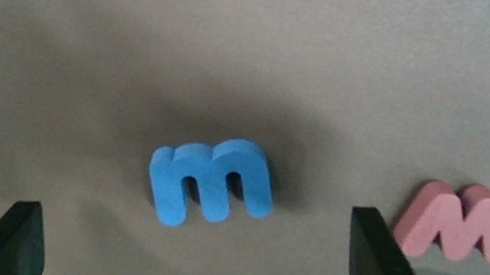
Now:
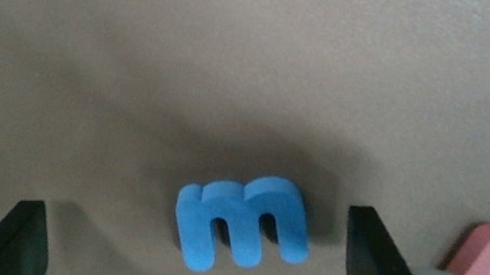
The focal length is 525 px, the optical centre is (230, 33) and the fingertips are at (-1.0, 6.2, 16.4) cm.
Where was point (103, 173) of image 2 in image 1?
[81, 137]
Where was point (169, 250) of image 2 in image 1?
[143, 207]
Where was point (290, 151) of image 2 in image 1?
[254, 114]
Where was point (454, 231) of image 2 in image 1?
[405, 187]
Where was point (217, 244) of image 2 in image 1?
[188, 201]
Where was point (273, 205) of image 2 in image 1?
[239, 165]
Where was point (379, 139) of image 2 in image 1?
[336, 103]
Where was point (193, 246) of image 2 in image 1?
[166, 203]
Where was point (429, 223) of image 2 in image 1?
[383, 180]
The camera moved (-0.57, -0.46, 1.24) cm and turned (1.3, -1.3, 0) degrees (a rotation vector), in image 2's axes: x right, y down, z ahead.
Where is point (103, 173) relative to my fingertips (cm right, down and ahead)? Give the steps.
Same point in image 1: (81, 137)
Lens distortion: small
With the camera's turn undone = (81, 137) rotated by (-1.3, 1.3, 0) degrees = (93, 149)
Disparity in y = 149 − 173 = -24 px
Pixels from centre = 149 − 33 = 116 px
Depth = (focal length × move down − pixels from centre × move ahead) / disparity = (525 × (-0.46) − 116 × 1.24) / (-24) = (-241.5 − 143.84) / (-24) = -385.34 / (-24) = 16.1 cm
Right of the camera = (x − centre x) × depth / focal length = (103 − 230) × 16.1 / 525 = -3.9 cm
Down from the camera = (y − centre y) × depth / focal length = (173 − 33) × 16.1 / 525 = 4.3 cm
Offset = (right, down, depth) − fingertips = (-3.9, 4.3, 16.1) − (-1.0, 6.2, 16.4) = (-2.9, -1.9, -0.3) cm
Between the fingers? no
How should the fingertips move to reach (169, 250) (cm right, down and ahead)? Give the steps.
Same point in image 1: (143, 207)
Lens distortion: small
With the camera's turn undone = (143, 207) rotated by (-1.3, 1.3, 0) degrees = (155, 220)
Disparity in y = 220 − 250 = -30 px
Pixels from centre = 220 − 33 = 187 px
Depth = (focal length × move down − pixels from centre × move ahead) / disparity = (525 × (-0.46) − 187 × 1.24) / (-30) = (-241.5 − 231.88) / (-30) = -473.38 / (-30) = 15.8 cm
Right of the camera = (x − centre x) × depth / focal length = (169 − 230) × 15.8 / 525 = -1.8 cm
Down from the camera = (y − centre y) × depth / focal length = (250 − 33) × 15.8 / 525 = 6.5 cm
Offset = (right, down, depth) − fingertips = (-1.8, 6.5, 15.8) − (-1.0, 6.2, 16.4) = (-0.8, 0.3, -0.6) cm
Between the fingers? yes
